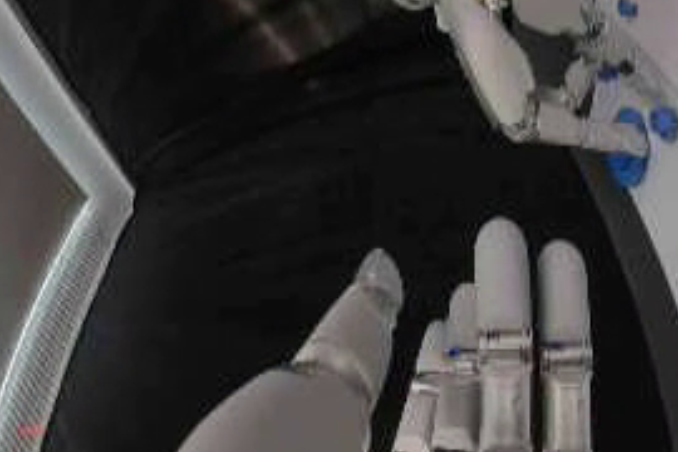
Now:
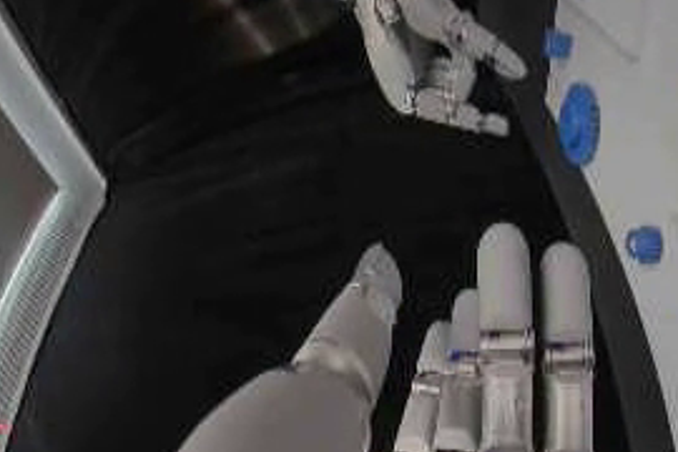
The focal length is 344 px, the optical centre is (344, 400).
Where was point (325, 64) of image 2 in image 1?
[346, 71]
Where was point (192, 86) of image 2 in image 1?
[217, 94]
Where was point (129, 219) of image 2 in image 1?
[157, 227]
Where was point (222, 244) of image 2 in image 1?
[253, 252]
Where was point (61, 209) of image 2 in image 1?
[90, 218]
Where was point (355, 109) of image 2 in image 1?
[382, 115]
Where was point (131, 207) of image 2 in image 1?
[159, 215]
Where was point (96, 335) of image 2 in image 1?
[127, 342]
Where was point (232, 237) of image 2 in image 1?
[263, 245]
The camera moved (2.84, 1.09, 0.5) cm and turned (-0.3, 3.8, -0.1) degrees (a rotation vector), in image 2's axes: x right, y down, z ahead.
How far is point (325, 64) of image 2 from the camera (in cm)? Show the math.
In image 1: (346, 71)
Lens distortion: too large to triangulate
Estimated depth: about 111.1 cm
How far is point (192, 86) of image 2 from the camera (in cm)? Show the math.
In image 1: (217, 94)
Lens distortion: too large to triangulate
Estimated depth: about 110.3 cm
